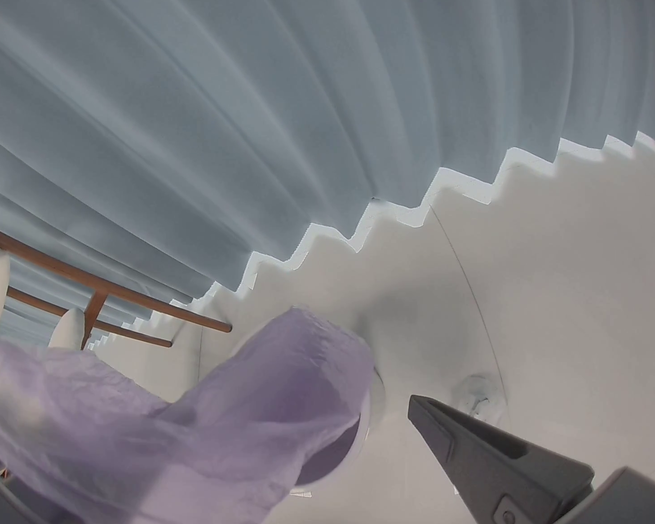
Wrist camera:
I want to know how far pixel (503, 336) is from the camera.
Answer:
355 mm
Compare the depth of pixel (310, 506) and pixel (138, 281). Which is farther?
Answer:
pixel (138, 281)
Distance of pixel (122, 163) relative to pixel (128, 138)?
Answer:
100 mm
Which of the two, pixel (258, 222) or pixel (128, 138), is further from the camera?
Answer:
pixel (258, 222)
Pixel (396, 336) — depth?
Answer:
446 mm
